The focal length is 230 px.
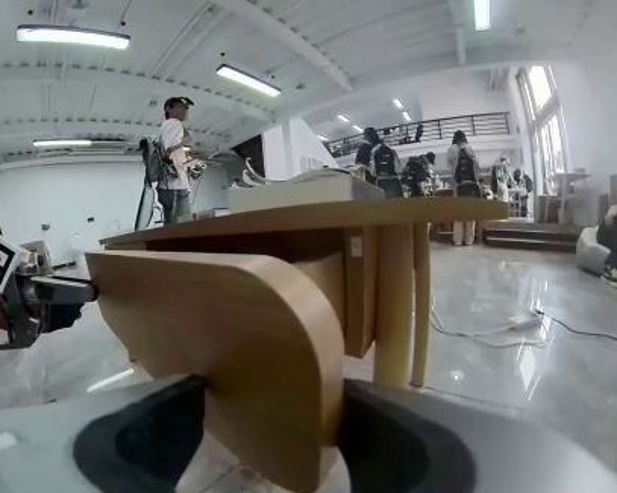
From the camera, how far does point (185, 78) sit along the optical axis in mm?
2912

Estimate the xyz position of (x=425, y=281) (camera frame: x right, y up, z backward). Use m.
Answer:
(0.277, -0.078, -0.523)

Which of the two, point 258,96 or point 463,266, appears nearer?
point 463,266

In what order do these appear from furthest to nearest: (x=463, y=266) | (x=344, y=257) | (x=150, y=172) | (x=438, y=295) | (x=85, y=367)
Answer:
(x=463, y=266) > (x=150, y=172) > (x=438, y=295) > (x=85, y=367) > (x=344, y=257)

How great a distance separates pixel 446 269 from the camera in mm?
1773

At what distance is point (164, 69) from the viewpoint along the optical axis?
99.74 inches

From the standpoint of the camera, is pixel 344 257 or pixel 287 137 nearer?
pixel 344 257

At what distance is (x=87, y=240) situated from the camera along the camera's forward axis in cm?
390.4

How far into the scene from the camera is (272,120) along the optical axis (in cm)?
485.4

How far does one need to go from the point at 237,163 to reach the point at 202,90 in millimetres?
2778

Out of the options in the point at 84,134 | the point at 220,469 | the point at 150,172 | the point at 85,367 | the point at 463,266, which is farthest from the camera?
the point at 84,134

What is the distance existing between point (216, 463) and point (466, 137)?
3899 millimetres

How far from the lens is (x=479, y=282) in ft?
4.532

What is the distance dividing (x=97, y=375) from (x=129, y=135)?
567.5cm

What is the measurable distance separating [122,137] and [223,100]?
257.6cm

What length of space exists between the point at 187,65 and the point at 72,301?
395.6 centimetres

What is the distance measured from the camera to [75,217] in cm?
363.9

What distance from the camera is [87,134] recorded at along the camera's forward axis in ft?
10.547

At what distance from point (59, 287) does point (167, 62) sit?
385.5cm

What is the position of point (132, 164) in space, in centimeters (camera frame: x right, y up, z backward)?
(-438.3, 221.9, -467.0)

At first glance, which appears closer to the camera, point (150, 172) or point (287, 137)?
point (150, 172)

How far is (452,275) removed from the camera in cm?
160.3

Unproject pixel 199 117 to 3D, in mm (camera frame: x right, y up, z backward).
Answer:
(-2246, 2853, -4276)
